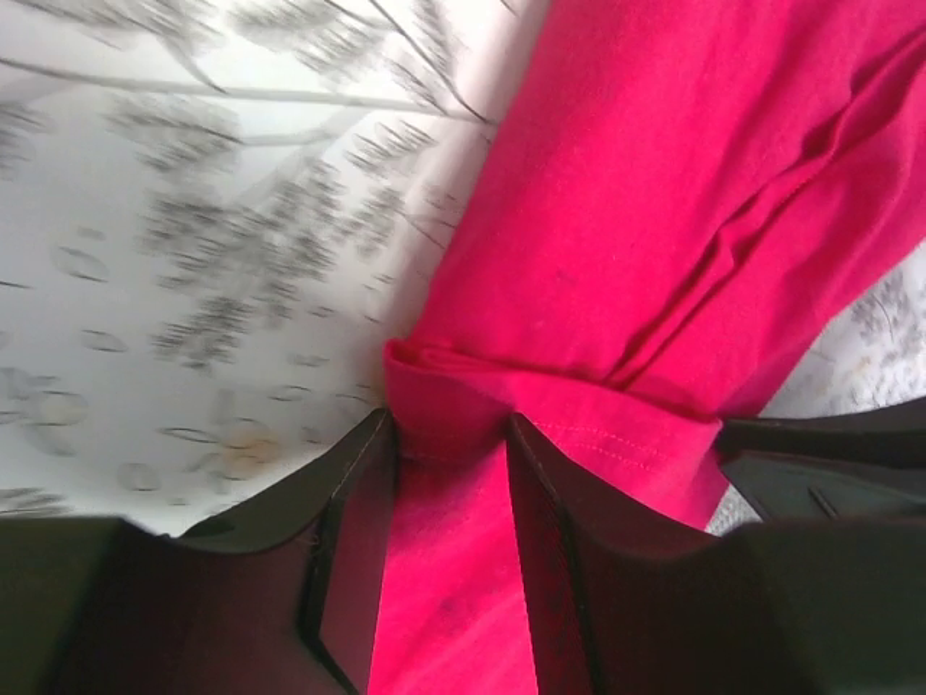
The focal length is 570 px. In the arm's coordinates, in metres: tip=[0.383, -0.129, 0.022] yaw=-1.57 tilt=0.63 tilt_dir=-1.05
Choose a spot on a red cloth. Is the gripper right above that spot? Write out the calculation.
Red cloth: at (702, 180)
Where the gripper would land: (446, 421)
Gap right in the picture ≈ 0.084 m
Gap up in the picture ≈ 0.051 m
Picture right, in the arm's axes = (cos(yaw), sin(yaw)) = (cos(-1.57), sin(-1.57)) = (0.001, -1.000)
Picture up, in the arm's axes = (-sin(yaw), cos(yaw)) = (1.000, 0.001)
Move = gap right × picture right + gap up × picture up = 0.084 × (0.001, -1.000) + 0.051 × (1.000, 0.001) = (0.051, -0.084) m
Goal = tip + move = (0.383, -0.129) + (0.051, -0.084) = (0.434, -0.213) m
Distance to move = √(0.051² + (-0.084)²) = 0.098 m
Lined up (within 0.02 m)? 0.098 ≥ 0.02, so no
